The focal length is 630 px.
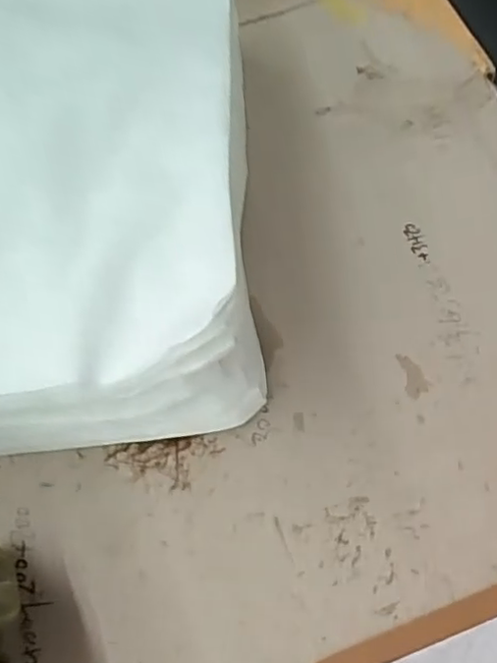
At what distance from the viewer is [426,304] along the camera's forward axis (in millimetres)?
287

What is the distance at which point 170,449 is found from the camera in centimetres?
27.1

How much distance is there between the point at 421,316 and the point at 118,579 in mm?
171

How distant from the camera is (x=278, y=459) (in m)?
0.260

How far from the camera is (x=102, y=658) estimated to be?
0.229m

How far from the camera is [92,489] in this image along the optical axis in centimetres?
26.7

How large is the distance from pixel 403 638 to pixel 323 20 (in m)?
0.326

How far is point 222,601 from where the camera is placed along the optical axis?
0.232 metres

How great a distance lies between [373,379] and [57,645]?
0.542ft

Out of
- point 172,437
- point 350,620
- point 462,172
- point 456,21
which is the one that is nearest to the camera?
point 350,620

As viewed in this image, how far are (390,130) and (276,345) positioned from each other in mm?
135

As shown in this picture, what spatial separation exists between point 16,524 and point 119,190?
0.459ft

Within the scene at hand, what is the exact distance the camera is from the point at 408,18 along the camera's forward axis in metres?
0.376

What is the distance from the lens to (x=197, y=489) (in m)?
0.259

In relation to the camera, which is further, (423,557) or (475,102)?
(475,102)

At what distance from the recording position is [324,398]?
0.271 metres

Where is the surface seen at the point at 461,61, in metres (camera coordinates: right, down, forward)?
(0.113, -0.137, 0.350)

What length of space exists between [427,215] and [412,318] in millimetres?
56

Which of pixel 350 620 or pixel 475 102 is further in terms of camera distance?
pixel 475 102

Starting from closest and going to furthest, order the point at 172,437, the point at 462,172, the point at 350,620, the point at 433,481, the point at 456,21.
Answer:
the point at 350,620 → the point at 433,481 → the point at 172,437 → the point at 462,172 → the point at 456,21

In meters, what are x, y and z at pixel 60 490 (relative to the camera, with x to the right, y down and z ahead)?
(-0.077, 0.067, 0.269)

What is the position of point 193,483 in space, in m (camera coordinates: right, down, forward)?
(-0.023, 0.064, 0.261)

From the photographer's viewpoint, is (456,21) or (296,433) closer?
(296,433)
